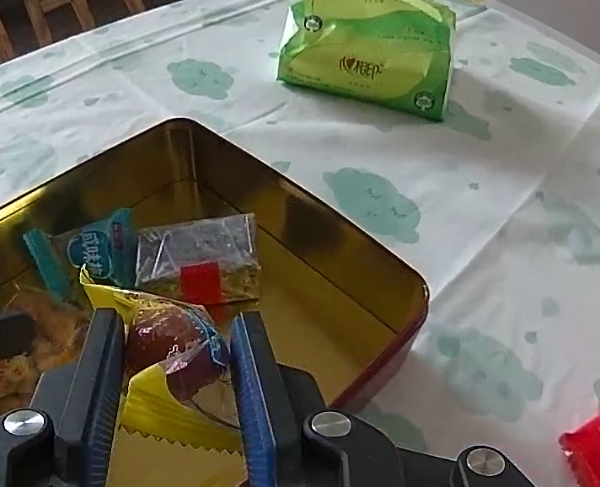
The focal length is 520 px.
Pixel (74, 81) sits 15.6 in from the camera.
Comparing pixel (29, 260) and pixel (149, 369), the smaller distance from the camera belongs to pixel (149, 369).
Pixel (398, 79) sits 14.1 in from the camera.
